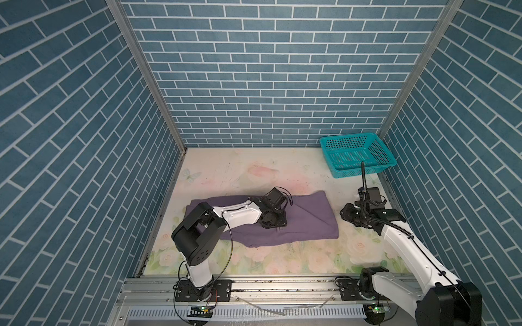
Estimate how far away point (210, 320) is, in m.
0.704
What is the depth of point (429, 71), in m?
0.843
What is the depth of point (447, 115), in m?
0.749
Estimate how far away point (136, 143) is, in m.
0.843
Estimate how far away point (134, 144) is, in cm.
82.5
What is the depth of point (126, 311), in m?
0.716
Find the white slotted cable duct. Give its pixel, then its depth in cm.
(290, 312), 71.5 cm
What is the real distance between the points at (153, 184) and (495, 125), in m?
1.305
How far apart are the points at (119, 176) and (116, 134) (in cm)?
15.3
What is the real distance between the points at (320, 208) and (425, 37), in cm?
83.2
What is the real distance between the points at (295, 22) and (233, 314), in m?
1.092
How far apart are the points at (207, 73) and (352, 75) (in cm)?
66.2
